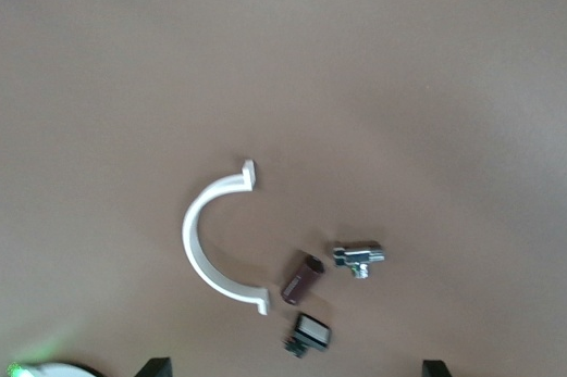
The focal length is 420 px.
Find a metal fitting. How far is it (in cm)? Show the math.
Location: (355, 256)
Opposite edges: (335, 262), (385, 258)
Apparent size = √((385 - 335)² + (262 - 258)²) = 50 px
Actual size ≈ 5.9 cm
Distance from the camera = focal length × actual size / apparent size = 420 × 5.9 / 50 = 49.6 cm
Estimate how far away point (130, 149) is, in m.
0.477
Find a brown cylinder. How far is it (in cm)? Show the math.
Location: (311, 267)
Opposite edges: (284, 300), (318, 259)
Apparent size = √((318 - 284)² + (300 - 259)²) = 53 px
Actual size ≈ 6.7 cm
Distance from the camera = focal length × actual size / apparent size = 420 × 6.7 / 53 = 53.1 cm
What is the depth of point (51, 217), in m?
0.526
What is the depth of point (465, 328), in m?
0.556
